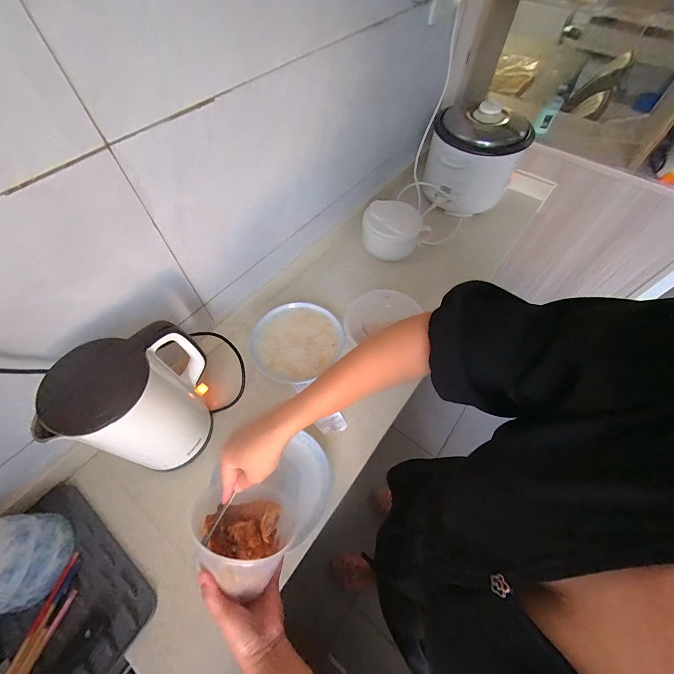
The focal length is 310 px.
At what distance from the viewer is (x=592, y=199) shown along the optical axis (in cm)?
90.3

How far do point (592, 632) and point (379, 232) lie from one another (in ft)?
2.319

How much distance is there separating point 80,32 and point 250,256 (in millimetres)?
379

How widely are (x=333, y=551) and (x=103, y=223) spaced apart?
4.128ft

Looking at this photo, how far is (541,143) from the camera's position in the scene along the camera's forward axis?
86.0 centimetres

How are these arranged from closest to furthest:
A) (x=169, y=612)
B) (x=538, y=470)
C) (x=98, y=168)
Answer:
(x=538, y=470) < (x=98, y=168) < (x=169, y=612)

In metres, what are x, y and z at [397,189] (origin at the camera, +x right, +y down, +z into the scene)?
(0.183, -0.450, 0.951)

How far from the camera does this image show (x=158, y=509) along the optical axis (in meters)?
0.530

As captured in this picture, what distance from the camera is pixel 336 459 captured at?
22.56 inches

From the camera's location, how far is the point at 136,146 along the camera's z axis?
0.381m

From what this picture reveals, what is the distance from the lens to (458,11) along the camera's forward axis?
703 mm

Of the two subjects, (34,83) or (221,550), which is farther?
(221,550)

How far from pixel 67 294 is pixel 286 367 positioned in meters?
0.362

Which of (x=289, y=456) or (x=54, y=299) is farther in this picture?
(x=289, y=456)

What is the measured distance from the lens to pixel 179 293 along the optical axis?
1.810 feet

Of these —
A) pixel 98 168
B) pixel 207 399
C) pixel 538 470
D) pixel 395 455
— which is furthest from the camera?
pixel 395 455

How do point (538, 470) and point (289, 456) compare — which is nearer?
point (538, 470)

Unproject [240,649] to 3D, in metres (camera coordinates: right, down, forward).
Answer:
(-0.106, 0.344, 0.343)

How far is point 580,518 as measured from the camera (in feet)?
0.632

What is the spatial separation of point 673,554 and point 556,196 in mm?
1084

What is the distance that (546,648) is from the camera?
182 millimetres

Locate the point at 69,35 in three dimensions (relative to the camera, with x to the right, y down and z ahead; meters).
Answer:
(-0.257, -0.290, 0.300)

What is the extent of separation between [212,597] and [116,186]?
49.7 centimetres
